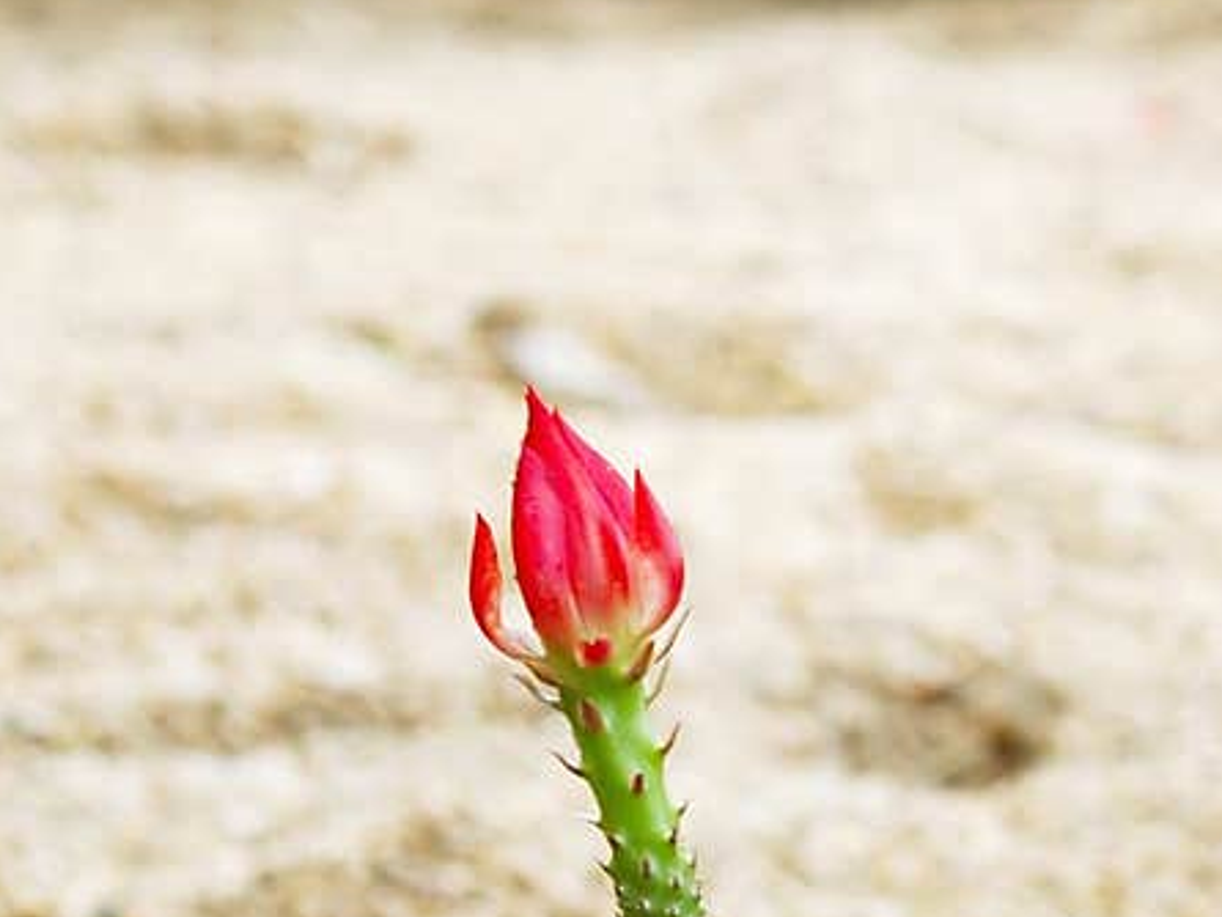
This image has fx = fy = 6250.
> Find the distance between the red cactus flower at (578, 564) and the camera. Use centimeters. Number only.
70.8
